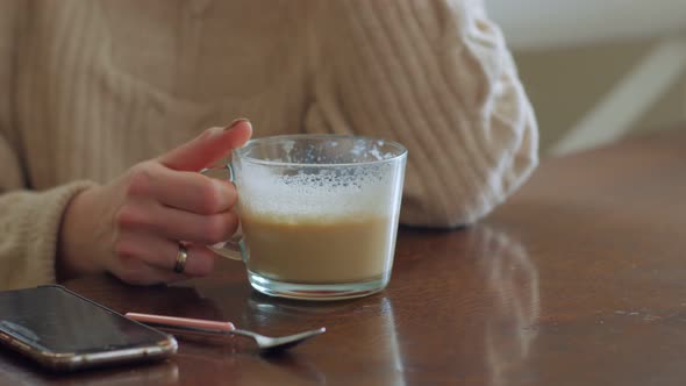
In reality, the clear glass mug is 9.8 centimetres wide.
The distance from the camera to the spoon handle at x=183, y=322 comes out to 75.7 centimetres.
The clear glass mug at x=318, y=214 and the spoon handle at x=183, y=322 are 9.7 centimetres apart.
